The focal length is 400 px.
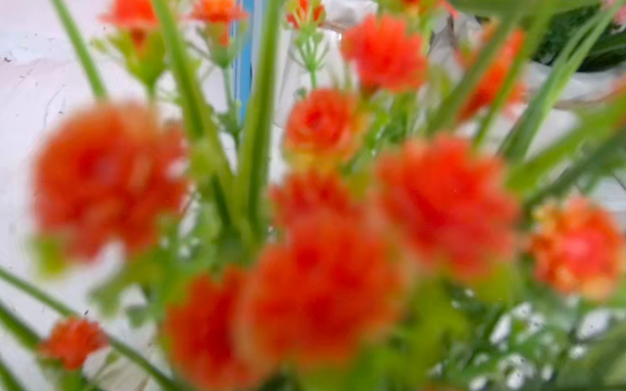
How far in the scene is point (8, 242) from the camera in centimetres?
19.2

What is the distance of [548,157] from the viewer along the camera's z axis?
0.210ft

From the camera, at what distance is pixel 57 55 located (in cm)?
28.4

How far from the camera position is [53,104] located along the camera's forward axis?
253 millimetres

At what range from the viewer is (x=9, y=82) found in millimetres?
259

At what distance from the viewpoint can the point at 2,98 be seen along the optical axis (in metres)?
0.25
